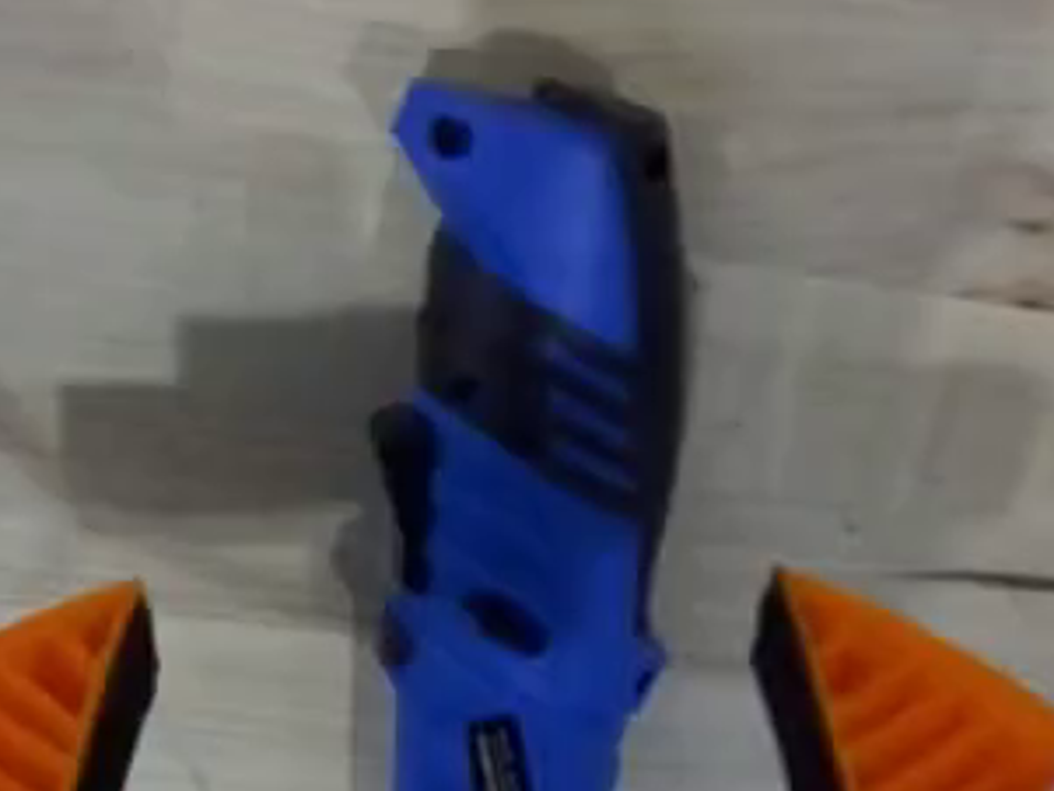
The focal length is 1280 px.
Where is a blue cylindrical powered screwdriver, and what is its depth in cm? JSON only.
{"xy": [527, 449], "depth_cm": 21.5}
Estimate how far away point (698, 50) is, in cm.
22.1
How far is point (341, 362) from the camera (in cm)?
24.5
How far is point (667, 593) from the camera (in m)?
0.27
